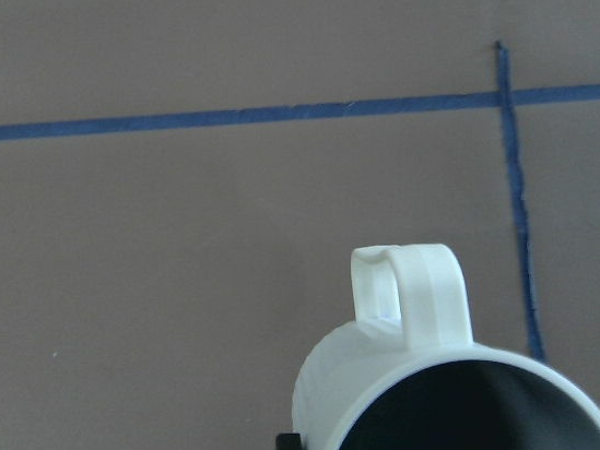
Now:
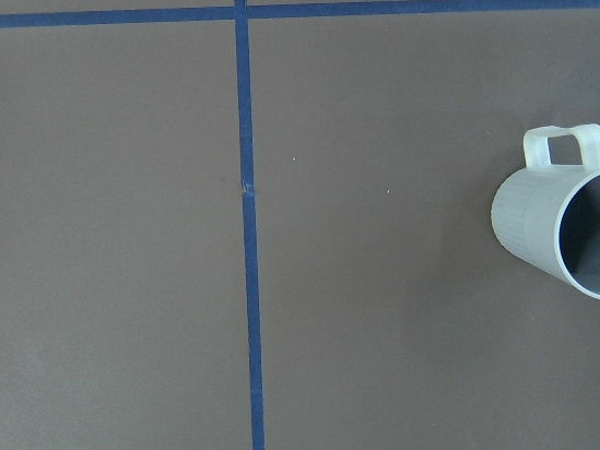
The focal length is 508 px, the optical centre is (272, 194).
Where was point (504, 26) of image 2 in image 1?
[188, 147]
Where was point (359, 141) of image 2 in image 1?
[12, 293]
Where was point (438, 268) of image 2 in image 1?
out of view
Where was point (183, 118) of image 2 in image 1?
out of view
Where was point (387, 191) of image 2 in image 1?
[49, 357]
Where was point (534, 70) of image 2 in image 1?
[229, 198]
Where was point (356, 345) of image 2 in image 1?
out of view
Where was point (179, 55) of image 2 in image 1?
out of view
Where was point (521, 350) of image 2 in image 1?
out of view
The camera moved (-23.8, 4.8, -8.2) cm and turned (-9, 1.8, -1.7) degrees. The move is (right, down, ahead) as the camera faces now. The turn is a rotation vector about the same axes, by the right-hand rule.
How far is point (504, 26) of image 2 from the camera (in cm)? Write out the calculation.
In image 1: (188, 147)
Lens distortion: small
Corrected for the turn = (188, 147) rotated by (9, -1.8, 1.7) degrees = (172, 61)
Shift in x = 172 − 504 = -332 px
Pixels from centre = 172 − 272 = -100 px
Depth = (focal length × move right − pixels from centre × move ahead) / shift = (508 × (-23.8) − (-100) × (-8.2)) / (-332) = (-12090.4 − 820) / (-332) = -12910.4 / (-332) = 38.9 cm
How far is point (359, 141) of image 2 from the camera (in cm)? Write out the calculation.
In image 1: (12, 293)
Lens distortion: small
Corrected for the turn = (12, 293) rotated by (9, -1.8, 1.7) degrees = (-6, 205)
Shift in x = -6 − 359 = -365 px
Pixels from centre = -6 − 272 = -278 px
Depth = (focal length × move right − pixels from centre × move ahead) / shift = (508 × (-23.8) − (-278) × (-8.2)) / (-365) = (-12090.4 − 2279.6) / (-365) = -14370 / (-365) = 39.4 cm
